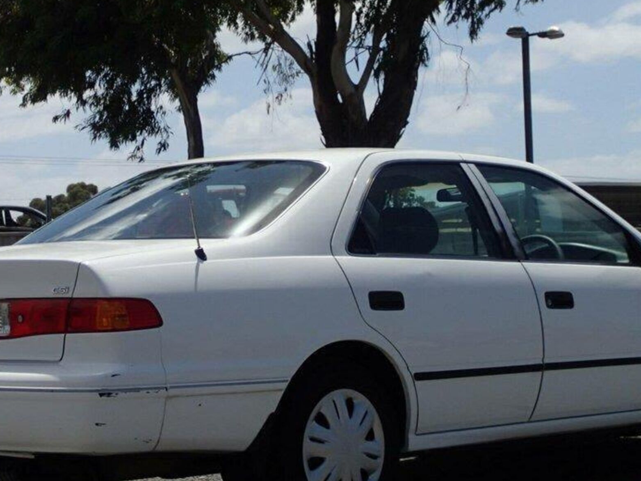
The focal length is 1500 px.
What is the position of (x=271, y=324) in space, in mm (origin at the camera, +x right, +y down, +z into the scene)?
(-184, 315, 5669)

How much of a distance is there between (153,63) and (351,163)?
48.3ft

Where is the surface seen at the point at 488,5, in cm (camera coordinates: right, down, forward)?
(264, -369, 2346)

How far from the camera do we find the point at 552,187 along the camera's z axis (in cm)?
726

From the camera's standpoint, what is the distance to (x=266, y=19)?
22.3 metres

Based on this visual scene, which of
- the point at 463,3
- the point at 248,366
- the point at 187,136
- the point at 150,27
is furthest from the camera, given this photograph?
the point at 187,136

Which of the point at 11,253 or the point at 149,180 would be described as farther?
the point at 149,180

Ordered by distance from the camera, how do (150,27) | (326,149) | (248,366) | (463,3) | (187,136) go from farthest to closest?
(187,136) > (463,3) > (150,27) > (326,149) > (248,366)

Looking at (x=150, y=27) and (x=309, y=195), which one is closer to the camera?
(x=309, y=195)

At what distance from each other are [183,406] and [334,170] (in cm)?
143

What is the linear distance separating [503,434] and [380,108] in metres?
16.5

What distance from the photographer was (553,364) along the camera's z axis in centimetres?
666

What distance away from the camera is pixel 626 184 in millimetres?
46598

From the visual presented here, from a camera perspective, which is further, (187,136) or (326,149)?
(187,136)

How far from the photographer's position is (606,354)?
691cm

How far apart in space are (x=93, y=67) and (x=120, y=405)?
1583cm

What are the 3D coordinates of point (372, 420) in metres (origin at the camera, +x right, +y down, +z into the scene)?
(0.20, 0.71, 5.96)

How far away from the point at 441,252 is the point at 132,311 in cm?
166

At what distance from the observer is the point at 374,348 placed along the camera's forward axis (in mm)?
6022

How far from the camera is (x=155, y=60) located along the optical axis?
2075 cm

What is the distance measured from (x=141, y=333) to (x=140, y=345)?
0.04 meters

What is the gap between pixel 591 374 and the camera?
269 inches

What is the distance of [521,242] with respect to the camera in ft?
22.6
